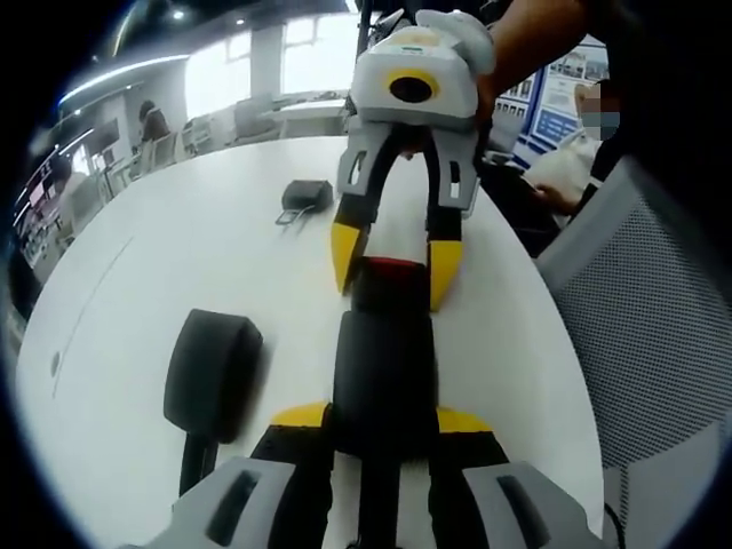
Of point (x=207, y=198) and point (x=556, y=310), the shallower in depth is point (x=556, y=310).
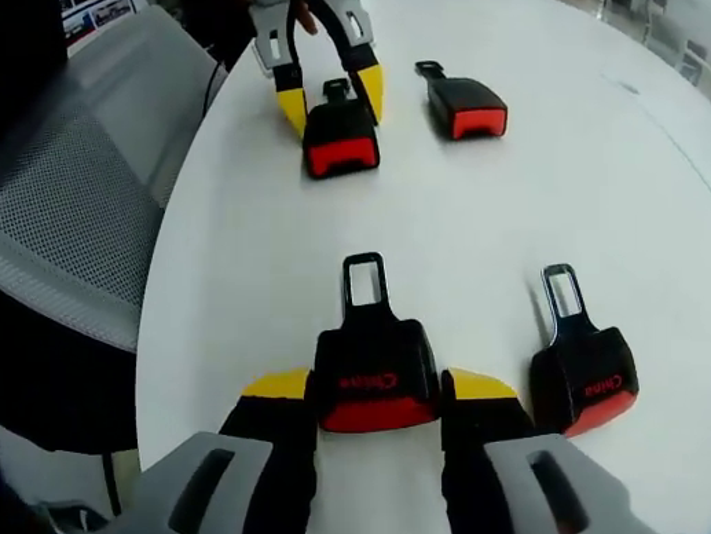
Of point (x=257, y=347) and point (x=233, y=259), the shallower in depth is point (x=257, y=347).
